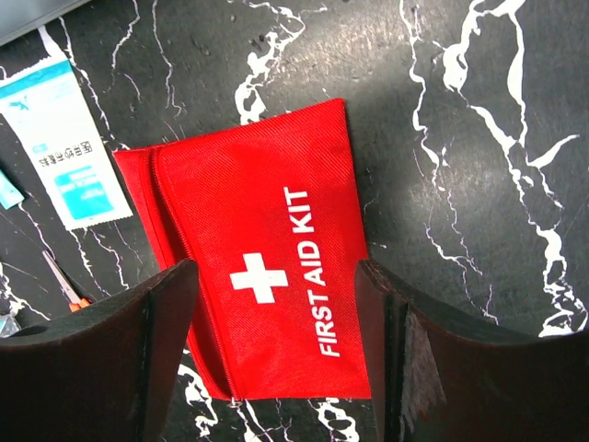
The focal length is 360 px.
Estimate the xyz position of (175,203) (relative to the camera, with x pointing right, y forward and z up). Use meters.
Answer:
(-0.068, 0.205, 0.012)

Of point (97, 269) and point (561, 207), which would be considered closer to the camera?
point (561, 207)

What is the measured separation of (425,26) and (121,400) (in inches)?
7.52

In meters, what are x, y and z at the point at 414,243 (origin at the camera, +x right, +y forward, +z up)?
(0.069, 0.209, -0.011)

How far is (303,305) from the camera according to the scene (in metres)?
0.223

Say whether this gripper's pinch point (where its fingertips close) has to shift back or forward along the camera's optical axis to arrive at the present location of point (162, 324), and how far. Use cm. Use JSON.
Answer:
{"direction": "back", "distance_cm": 3.9}

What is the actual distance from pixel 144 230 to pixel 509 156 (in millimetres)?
222

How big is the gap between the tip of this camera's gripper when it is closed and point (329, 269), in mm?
65

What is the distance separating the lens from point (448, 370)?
2.58 inches

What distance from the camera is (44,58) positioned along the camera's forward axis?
0.698 feet

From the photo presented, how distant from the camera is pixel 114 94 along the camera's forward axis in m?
0.213

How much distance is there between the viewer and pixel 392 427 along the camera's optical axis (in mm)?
101

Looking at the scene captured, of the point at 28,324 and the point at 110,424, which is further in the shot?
the point at 28,324

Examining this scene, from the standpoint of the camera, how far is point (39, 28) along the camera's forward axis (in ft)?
0.680

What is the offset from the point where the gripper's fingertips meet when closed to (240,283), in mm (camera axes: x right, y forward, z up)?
(-26, 79, -20)

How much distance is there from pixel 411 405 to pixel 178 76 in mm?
195

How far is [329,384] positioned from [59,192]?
8.80 inches

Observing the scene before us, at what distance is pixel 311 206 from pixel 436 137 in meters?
0.074

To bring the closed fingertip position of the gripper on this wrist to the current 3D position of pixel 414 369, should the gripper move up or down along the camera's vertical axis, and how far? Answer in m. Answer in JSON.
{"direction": "down", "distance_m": 0.017}

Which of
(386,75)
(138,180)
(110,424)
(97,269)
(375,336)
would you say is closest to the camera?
(110,424)

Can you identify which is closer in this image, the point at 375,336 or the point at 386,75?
the point at 375,336

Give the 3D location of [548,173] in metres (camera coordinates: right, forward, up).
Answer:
(0.129, 0.183, 0.026)

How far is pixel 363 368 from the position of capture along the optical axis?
0.229 metres

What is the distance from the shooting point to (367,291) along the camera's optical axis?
5.06 inches

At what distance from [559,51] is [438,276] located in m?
0.126

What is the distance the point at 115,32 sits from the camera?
0.200 m

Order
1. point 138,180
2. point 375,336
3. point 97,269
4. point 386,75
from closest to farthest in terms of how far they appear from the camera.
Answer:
point 375,336
point 386,75
point 138,180
point 97,269
